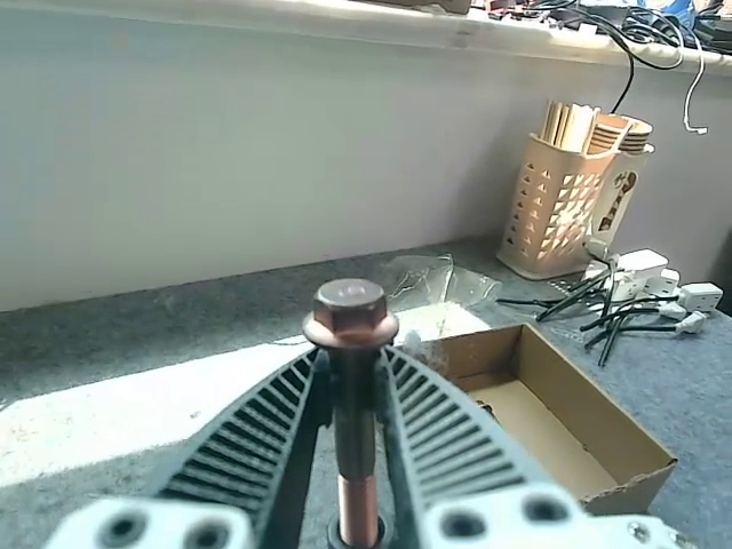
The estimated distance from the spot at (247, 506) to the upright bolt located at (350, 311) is 41 millimeters.
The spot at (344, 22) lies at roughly 435 millimeters from the camera.
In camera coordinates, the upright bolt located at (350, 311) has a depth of 107 millimeters.
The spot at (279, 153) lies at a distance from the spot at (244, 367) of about 210 millimeters.
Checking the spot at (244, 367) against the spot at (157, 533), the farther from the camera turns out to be the spot at (244, 367).
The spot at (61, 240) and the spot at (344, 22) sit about 305 millimeters from each other.
